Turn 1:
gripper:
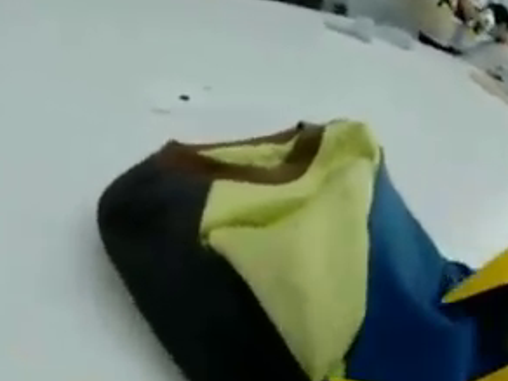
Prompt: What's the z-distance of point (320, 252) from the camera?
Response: 13.4 centimetres

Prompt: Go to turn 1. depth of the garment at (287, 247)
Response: 13.3 centimetres

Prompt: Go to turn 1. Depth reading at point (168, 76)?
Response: 34.4 centimetres

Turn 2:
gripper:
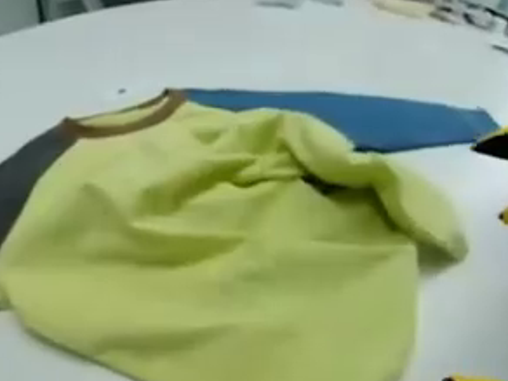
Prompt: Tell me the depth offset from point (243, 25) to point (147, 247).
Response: -48.8 centimetres

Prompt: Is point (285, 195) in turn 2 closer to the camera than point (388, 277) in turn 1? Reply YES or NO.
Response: NO

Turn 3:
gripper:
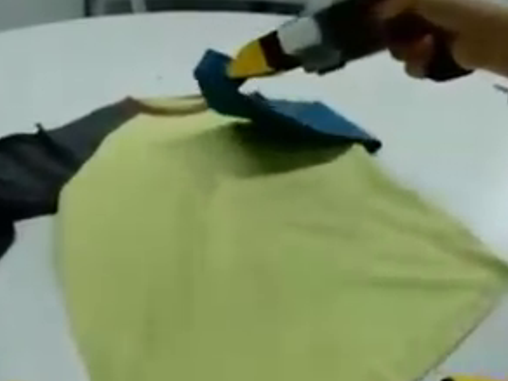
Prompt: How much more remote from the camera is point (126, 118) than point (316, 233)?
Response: 10.6 centimetres

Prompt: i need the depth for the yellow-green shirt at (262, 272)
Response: 25.6 centimetres

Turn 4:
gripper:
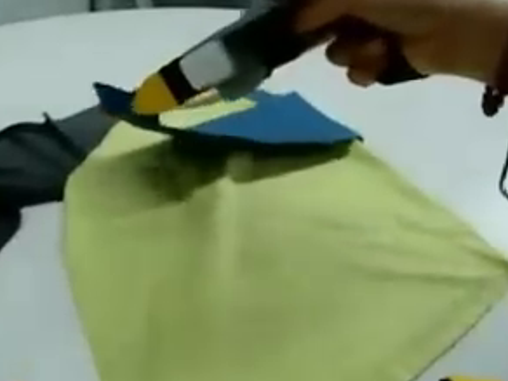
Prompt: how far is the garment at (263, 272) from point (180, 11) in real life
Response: 99.0 centimetres

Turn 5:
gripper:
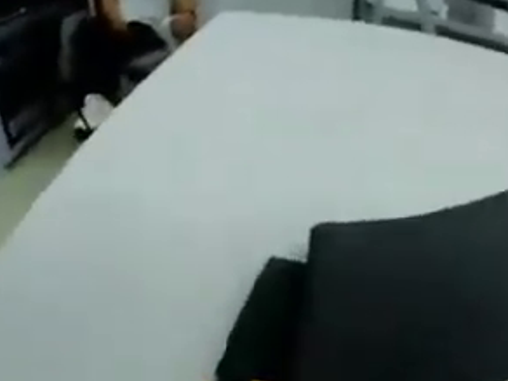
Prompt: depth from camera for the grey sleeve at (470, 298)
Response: 15.1 centimetres

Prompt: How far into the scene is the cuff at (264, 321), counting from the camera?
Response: 14.2 centimetres

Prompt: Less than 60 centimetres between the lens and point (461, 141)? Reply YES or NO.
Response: YES

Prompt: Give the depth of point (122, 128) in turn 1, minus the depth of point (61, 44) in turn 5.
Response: -132.0 centimetres

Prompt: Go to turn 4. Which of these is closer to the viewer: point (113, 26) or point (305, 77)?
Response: point (305, 77)

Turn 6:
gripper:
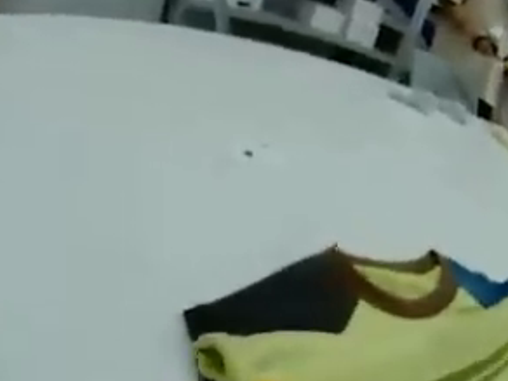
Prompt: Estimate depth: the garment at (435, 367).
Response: 17.9 centimetres

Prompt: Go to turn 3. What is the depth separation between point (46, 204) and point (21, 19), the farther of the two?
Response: 168.4 centimetres

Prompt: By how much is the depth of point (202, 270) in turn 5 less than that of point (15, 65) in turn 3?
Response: 38.4 centimetres

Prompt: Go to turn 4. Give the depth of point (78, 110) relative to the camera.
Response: 40.2 centimetres

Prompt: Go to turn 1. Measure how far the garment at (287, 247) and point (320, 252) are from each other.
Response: 1.3 centimetres

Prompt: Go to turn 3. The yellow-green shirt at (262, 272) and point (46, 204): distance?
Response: 18.4 centimetres

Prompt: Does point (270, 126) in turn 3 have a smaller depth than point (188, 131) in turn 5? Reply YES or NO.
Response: NO

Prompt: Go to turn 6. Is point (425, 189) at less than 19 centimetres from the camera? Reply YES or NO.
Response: NO

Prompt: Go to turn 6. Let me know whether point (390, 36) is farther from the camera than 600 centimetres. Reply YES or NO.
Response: NO

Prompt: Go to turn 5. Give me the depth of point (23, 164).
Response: 169.7 centimetres

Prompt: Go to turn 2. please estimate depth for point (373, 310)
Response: 19.9 centimetres

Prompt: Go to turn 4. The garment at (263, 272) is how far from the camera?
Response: 25.1 centimetres

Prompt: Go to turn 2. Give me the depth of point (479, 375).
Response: 16.8 centimetres

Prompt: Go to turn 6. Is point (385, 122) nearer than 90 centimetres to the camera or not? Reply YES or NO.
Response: YES

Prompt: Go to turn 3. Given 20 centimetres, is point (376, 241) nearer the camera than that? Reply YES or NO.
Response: NO

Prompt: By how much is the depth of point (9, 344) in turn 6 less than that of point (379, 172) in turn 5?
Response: 10.8 centimetres

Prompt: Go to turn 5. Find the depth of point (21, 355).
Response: 12.3 centimetres

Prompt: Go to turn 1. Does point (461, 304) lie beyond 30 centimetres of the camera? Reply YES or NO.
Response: NO

